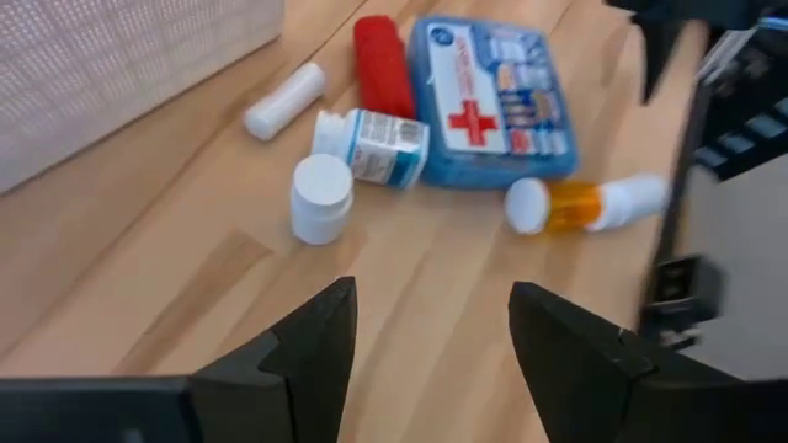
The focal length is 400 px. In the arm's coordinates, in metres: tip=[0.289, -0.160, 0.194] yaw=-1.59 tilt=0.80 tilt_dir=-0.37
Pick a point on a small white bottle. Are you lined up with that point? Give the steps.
Small white bottle: pixel (378, 142)
Where the gripper would land if lowered vertically: (320, 355)
Offset right in the image ~ 0.025 m
Offset up in the image ~ 0.150 m
Image right, in the arm's axes = (cos(yaw), sin(yaw)) = (cos(-1.59), sin(-1.59)) = (-0.019, -1.000)
Image up, in the arm's axes = (-sin(yaw), cos(yaw)) = (1.000, -0.019)
Move = offset right * image right + offset up * image up = 0.025 * (-0.019, -1.000) + 0.150 * (1.000, -0.019) = (0.150, -0.028) m
Goal = tip + move = (0.289, -0.160) + (0.150, -0.028) = (0.439, -0.188) m
Length of the move = sqrt(0.150**2 + (-0.028)**2) = 0.153 m
Lined up (within 0.02 m)? 0.153 >= 0.02, so no
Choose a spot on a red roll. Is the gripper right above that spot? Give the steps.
Red roll: pixel (382, 65)
Where the gripper would land if lowered vertically: (320, 355)
Offset right in the image ~ 0.031 m
Offset up in the image ~ 0.242 m
Image right, in the arm's axes = (cos(yaw), sin(yaw)) = (cos(-1.59), sin(-1.59)) = (-0.019, -1.000)
Image up, in the arm's axes = (-sin(yaw), cos(yaw)) = (1.000, -0.019)
Move = offset right * image right + offset up * image up = 0.031 * (-0.019, -1.000) + 0.242 * (1.000, -0.019) = (0.241, -0.036) m
Goal = tip + move = (0.289, -0.160) + (0.241, -0.036) = (0.530, -0.196) m
Length of the move = sqrt(0.241**2 + (-0.036)**2) = 0.244 m
Lined up (within 0.02 m)? 0.244 >= 0.02, so no
